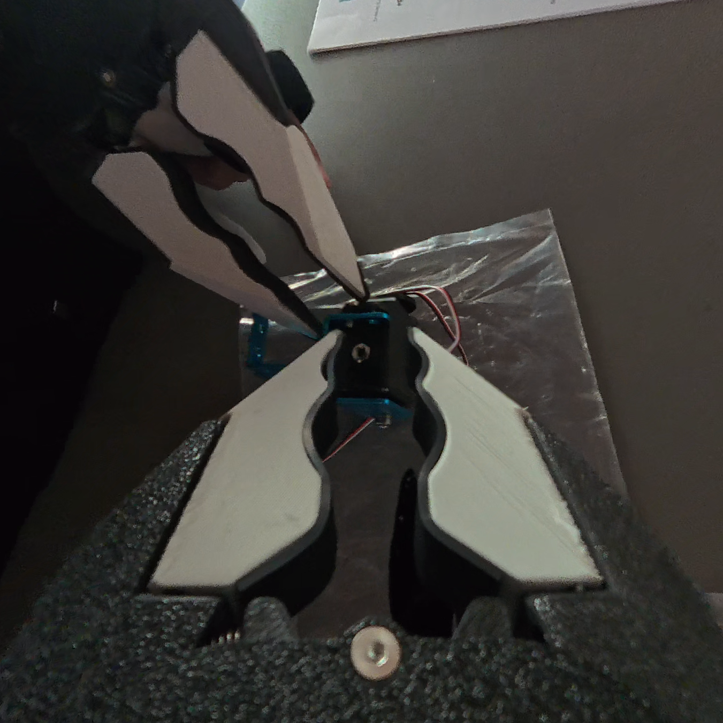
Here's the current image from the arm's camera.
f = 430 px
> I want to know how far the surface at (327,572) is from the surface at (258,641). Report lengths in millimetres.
The distance is about 24 millimeters.
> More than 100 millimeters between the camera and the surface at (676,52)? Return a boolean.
true
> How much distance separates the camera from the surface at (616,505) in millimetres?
It's about 71 millimeters away.
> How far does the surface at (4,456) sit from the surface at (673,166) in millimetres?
Straight line: 372 millimeters.
